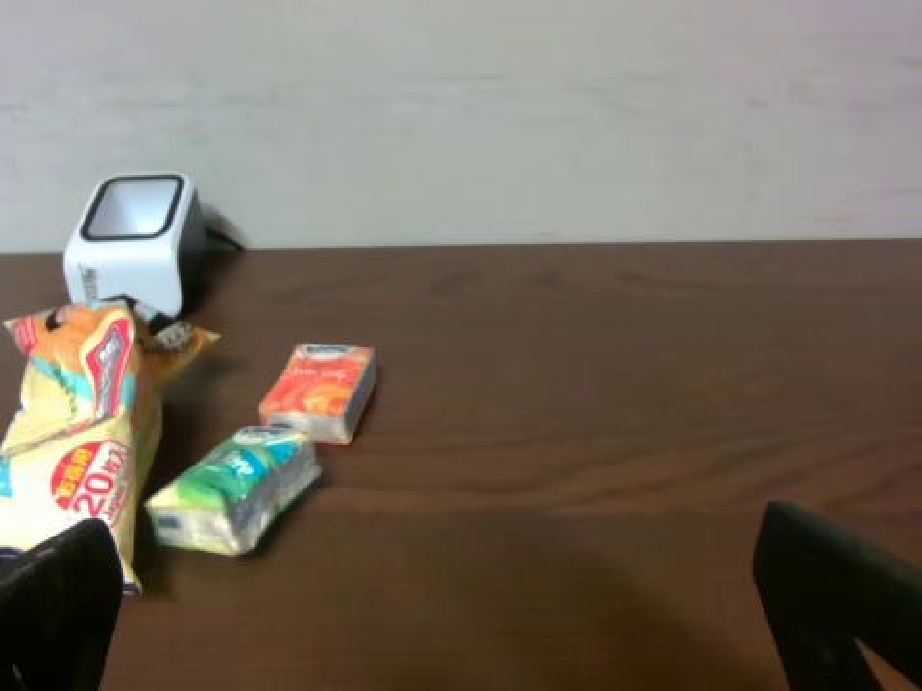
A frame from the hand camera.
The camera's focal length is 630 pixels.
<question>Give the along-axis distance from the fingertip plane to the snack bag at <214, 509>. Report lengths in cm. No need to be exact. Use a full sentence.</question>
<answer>Only counting the approach direction, the snack bag at <214, 509> is forward of the fingertip plane by 15 centimeters.</answer>
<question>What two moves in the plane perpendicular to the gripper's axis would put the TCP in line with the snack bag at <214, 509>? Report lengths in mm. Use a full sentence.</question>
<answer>To line the gripper up with the snack bag at <214, 509> in its own frame, it should move 96 millimeters to the left and 114 millimeters down.</answer>
